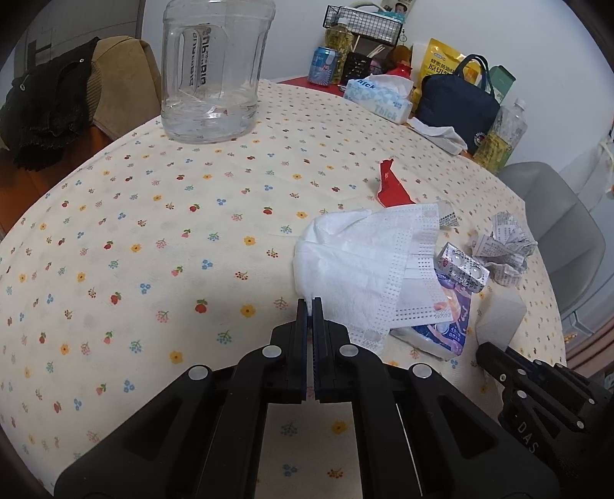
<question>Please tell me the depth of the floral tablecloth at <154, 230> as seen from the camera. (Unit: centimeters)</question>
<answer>14</answer>
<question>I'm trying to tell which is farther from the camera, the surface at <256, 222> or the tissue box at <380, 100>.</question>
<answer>tissue box at <380, 100></answer>
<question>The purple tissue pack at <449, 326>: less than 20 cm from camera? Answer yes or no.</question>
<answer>Yes.</answer>
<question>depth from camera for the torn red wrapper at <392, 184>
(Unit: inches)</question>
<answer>9</answer>
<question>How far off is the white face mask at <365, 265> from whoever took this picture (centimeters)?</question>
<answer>14</answer>
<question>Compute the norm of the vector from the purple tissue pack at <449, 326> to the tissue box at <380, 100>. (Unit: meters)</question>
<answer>0.44</answer>
